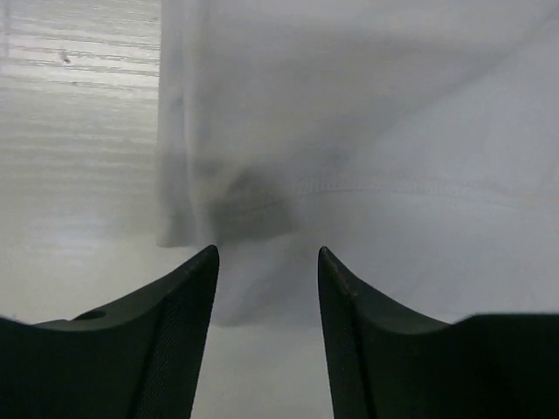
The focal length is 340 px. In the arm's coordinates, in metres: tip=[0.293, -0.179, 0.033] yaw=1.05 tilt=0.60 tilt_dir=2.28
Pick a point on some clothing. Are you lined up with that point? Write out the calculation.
Clothing: pixel (366, 131)
Where the gripper would land if lowered straight down: (257, 231)
Offset right in the picture ≈ 0.053 m
Offset up in the picture ≈ 0.048 m
Picture right, in the arm's axes = (cos(yaw), sin(yaw)) = (cos(1.05), sin(1.05)) = (0.498, 0.867)
Picture up, in the arm's axes = (-sin(yaw), cos(yaw)) = (-0.867, 0.498)
Move = offset right × picture right + offset up × picture up = 0.053 × (0.498, 0.867) + 0.048 × (-0.867, 0.498) = (-0.015, 0.070) m
Goal = tip + move = (0.293, -0.179) + (-0.015, 0.070) = (0.278, -0.109) m
Length of the move = √((-0.015)² + 0.070²) = 0.072 m
Lined up (within 0.02 m)? 0.072 ≥ 0.02, so no
